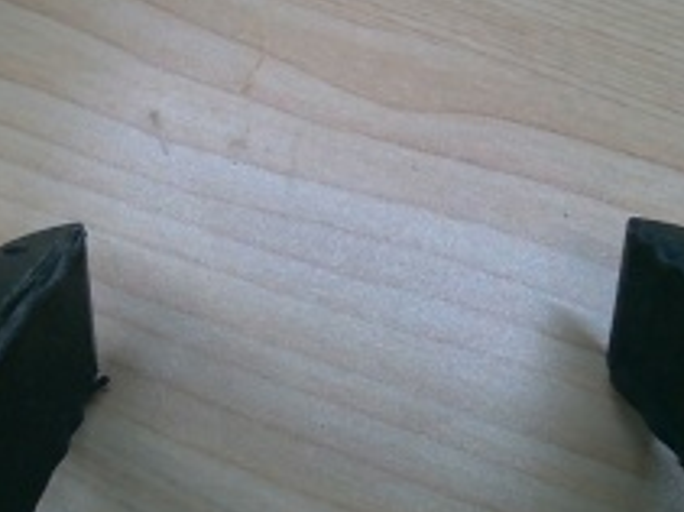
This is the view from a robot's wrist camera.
The distance between the lens and the point at x=371, y=358 is 0.106 metres.
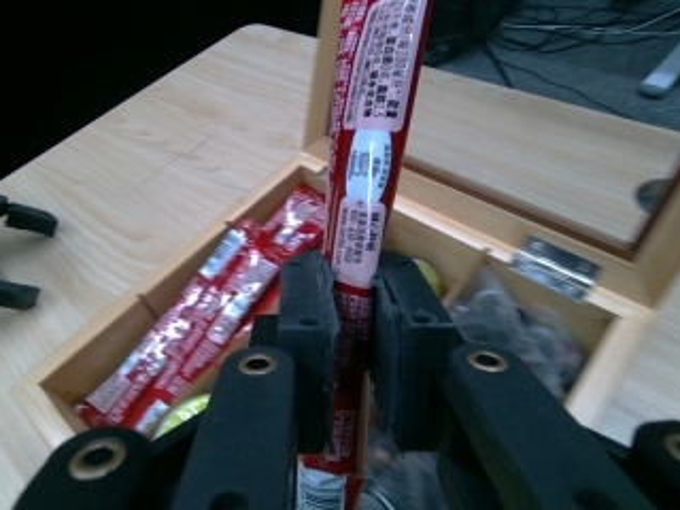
The distance between the lens and the point at x=330, y=83 is 0.296 metres.
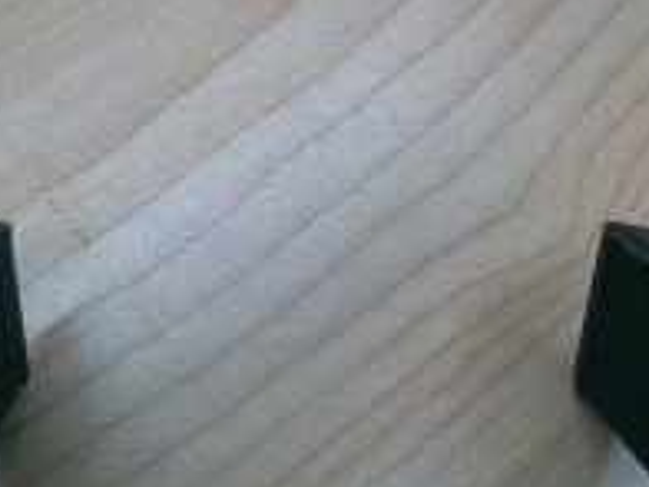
The distance between the lens and the point at x=491, y=385 is 0.102 metres.
